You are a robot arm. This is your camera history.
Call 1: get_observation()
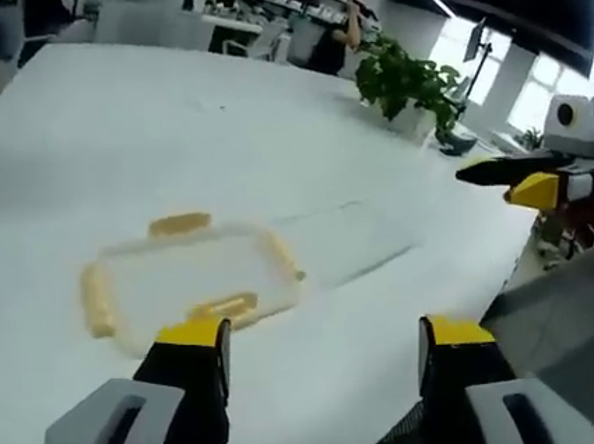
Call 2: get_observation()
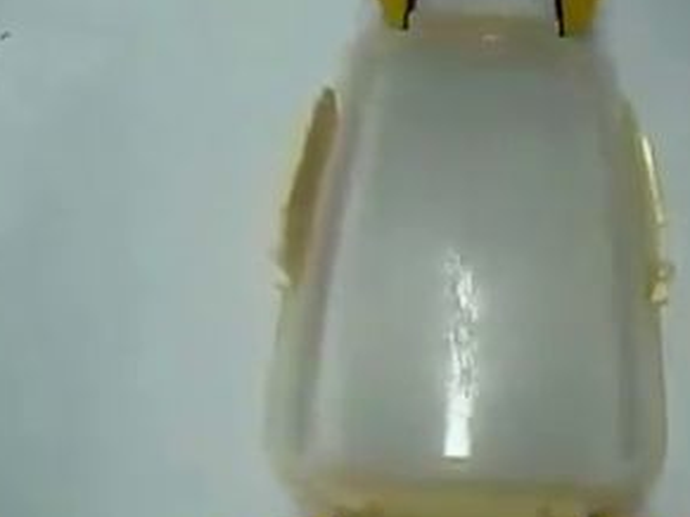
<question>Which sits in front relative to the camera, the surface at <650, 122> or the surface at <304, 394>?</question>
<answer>The surface at <304, 394></answer>
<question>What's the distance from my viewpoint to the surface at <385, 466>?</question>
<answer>About 0.122 metres</answer>
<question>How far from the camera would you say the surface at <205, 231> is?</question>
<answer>About 0.181 metres</answer>
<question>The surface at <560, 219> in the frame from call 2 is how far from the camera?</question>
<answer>About 0.141 metres</answer>
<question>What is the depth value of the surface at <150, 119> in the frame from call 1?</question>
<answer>About 0.446 metres</answer>
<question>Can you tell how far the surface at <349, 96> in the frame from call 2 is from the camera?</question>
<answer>About 0.191 metres</answer>
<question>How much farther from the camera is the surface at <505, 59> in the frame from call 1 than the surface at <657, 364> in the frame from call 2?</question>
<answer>3.975 metres</answer>
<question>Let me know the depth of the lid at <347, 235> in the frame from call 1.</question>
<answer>About 0.378 metres</answer>
